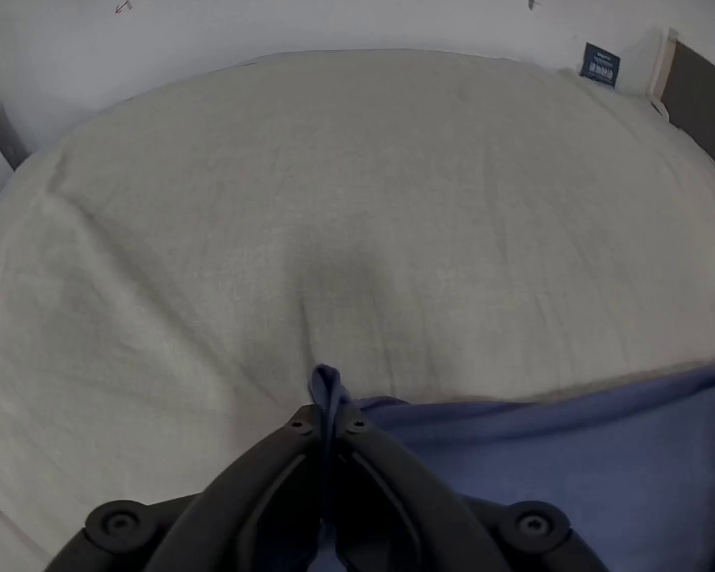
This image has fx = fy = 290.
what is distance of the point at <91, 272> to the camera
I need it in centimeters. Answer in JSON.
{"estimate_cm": 15.7}

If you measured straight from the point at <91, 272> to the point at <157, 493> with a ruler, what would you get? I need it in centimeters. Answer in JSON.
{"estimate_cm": 16.9}

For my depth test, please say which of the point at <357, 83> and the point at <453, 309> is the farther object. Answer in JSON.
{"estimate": "point at <357, 83>"}

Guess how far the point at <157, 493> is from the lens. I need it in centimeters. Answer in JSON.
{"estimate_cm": 9.1}

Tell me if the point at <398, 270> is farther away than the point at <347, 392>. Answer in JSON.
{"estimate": true}

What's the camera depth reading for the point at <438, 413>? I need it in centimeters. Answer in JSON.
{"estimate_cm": 11.5}

